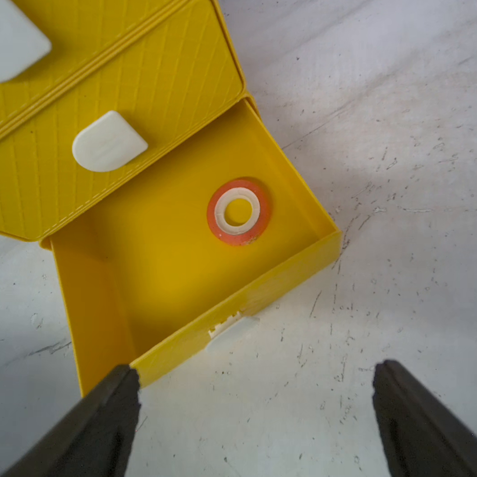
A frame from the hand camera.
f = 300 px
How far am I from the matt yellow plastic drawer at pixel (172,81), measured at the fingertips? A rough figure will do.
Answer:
154mm
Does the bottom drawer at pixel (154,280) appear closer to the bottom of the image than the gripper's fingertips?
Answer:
no
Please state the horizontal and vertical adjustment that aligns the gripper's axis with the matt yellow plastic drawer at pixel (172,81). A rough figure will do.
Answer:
left: 49mm, up: 69mm
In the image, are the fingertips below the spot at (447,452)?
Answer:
no
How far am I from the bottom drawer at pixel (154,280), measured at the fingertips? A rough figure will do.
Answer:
191mm
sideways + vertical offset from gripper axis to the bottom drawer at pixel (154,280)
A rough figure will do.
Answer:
left: 87mm, down: 85mm
